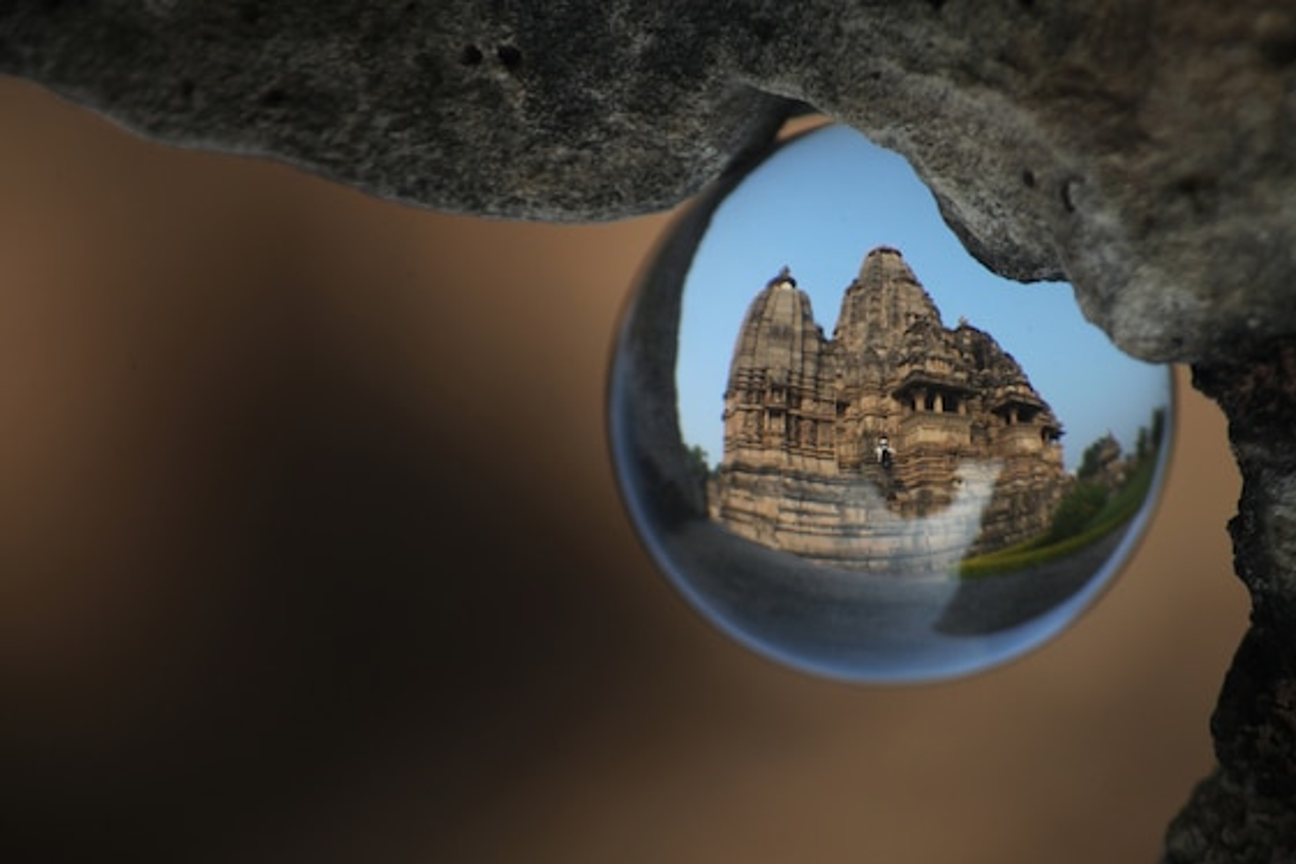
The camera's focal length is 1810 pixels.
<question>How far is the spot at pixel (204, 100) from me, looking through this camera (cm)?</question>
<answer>roughly 20.7 centimetres</answer>
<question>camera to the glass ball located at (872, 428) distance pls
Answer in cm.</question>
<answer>roughly 24.8 centimetres</answer>
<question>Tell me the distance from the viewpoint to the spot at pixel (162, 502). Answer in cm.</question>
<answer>roughly 33.5 centimetres</answer>
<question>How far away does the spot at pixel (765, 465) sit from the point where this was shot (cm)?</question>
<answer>roughly 25.6 centimetres</answer>
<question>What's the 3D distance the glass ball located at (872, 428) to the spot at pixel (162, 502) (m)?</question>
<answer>roughly 0.152 metres</answer>
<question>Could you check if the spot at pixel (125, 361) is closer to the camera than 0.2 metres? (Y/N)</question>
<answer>N</answer>
